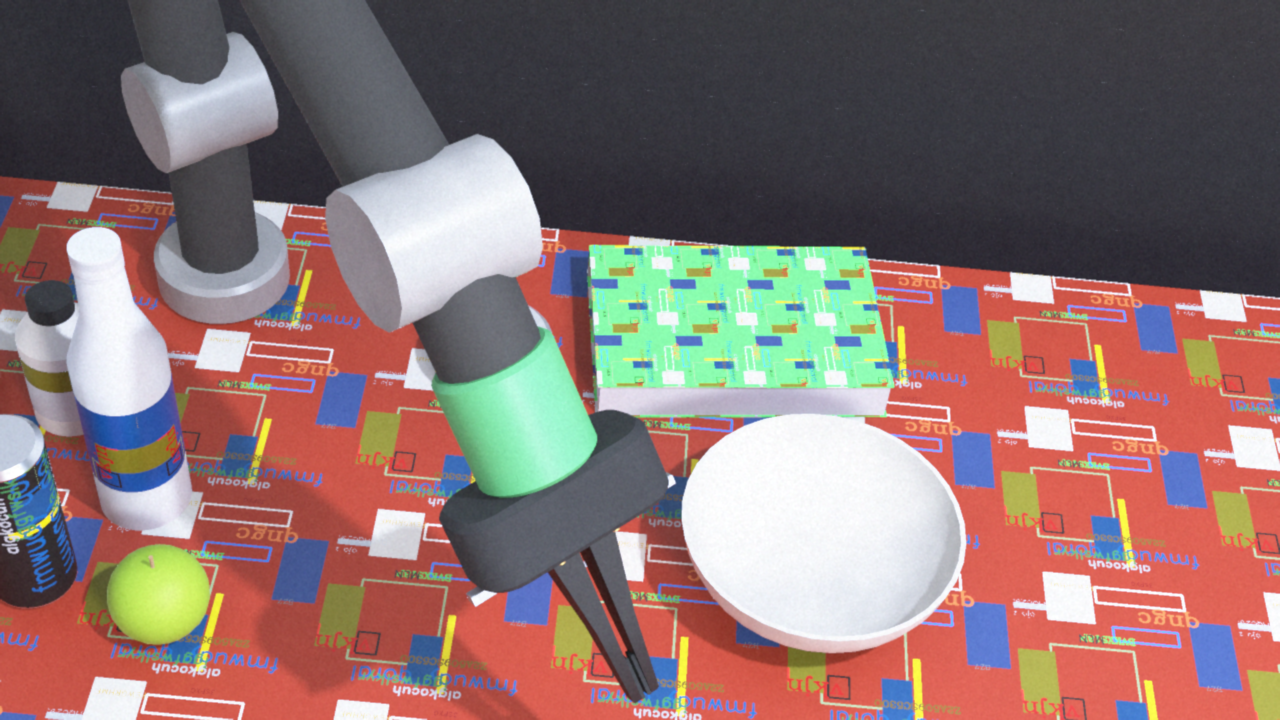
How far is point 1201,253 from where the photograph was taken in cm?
165.0

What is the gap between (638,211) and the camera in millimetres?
1657

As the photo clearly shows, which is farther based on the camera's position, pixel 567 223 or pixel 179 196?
pixel 567 223

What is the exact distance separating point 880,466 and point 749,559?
0.110 metres

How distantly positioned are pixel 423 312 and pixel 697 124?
0.754m

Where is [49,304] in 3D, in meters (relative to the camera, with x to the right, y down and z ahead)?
(-0.385, -0.036, 1.174)

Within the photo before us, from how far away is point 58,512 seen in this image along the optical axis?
1107 mm

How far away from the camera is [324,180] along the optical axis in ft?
5.429

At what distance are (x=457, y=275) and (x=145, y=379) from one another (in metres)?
0.324

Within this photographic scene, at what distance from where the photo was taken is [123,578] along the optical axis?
43.32 inches

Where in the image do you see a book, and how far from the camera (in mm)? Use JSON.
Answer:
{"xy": [736, 331], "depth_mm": 1307}

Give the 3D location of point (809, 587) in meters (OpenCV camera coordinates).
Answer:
(0.112, 0.150, 1.191)

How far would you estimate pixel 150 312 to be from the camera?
1.326 metres

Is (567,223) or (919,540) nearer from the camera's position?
(919,540)

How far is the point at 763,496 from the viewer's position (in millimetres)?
1226

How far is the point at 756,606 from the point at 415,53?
62.1 centimetres

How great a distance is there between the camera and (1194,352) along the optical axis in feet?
4.499
